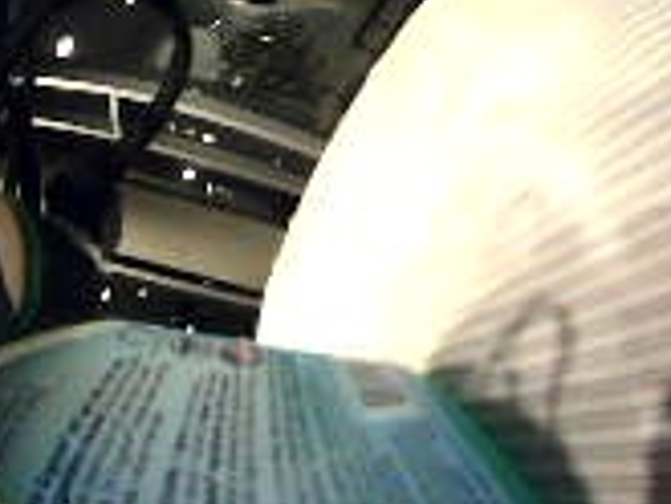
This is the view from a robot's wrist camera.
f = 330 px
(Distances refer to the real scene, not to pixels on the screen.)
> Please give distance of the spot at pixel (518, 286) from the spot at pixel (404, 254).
7.7 cm.
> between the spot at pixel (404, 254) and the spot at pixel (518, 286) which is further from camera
The spot at pixel (404, 254).
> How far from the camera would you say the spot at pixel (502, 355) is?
8.5 cm.
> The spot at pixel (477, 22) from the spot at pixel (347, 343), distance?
21.6 cm.
